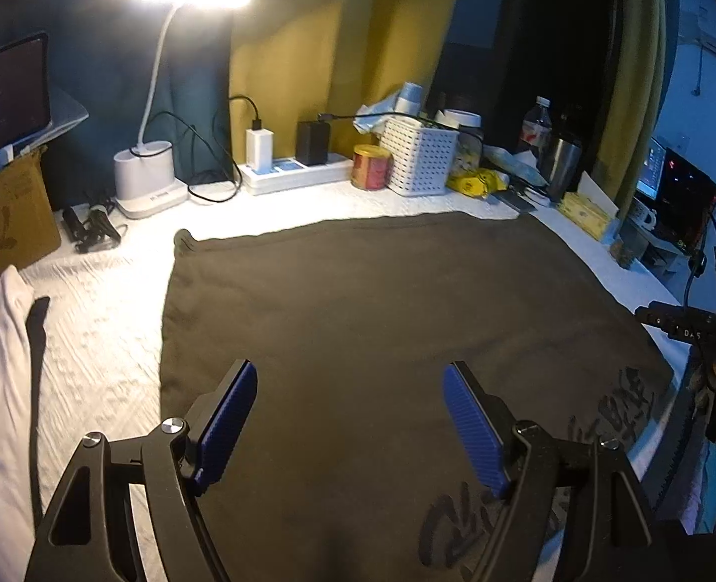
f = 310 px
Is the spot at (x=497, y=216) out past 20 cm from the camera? yes
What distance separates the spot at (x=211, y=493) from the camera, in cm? approx. 12.1 cm
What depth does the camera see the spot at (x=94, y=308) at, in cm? approx. 19.2 cm
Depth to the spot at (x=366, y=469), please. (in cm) approx. 15.3 cm
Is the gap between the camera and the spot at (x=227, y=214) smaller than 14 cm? no
